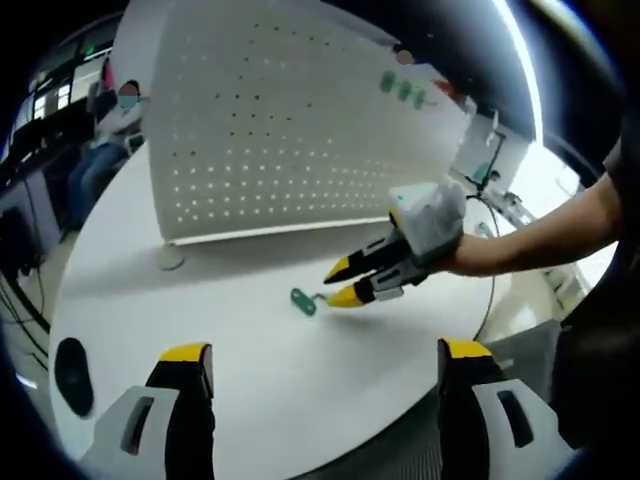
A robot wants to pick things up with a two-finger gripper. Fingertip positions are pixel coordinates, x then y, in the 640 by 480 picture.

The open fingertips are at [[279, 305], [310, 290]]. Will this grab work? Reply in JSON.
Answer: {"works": true}

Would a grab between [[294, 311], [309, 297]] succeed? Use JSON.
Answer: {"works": true}

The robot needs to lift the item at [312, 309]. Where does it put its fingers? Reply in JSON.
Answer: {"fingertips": [[278, 284], [328, 323]]}

